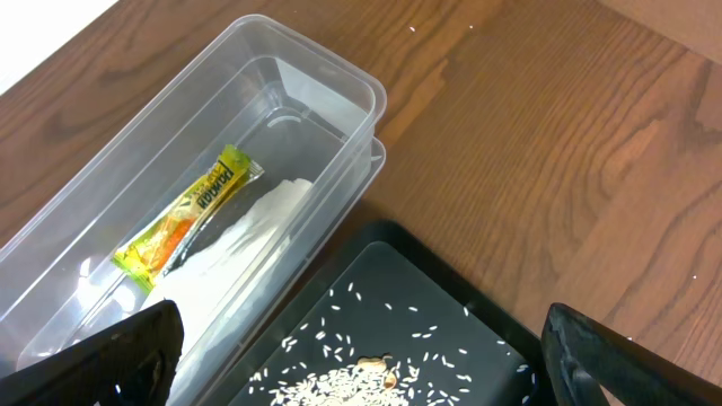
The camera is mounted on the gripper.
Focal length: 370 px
Prompt: Estimate the distance from the camera to pixel (191, 149).
Response: Roughly 29.6 cm from the viewpoint.

Prompt: Let me know the depth of pixel (297, 97).
Response: Somewhere near 32.5 cm.

Prompt: is the camera less than 20 cm away from pixel (130, 275)
Response: no

Prompt: What's the distance to pixel (596, 369) from the camera position?
Response: Roughly 6.9 cm from the viewpoint.

Prompt: Estimate the distance that separates pixel (596, 369) and pixel (130, 275).
Response: ~31.2 cm

Prompt: What's the depth of pixel (308, 77) in this frame?
Response: Maybe 28.3 cm.

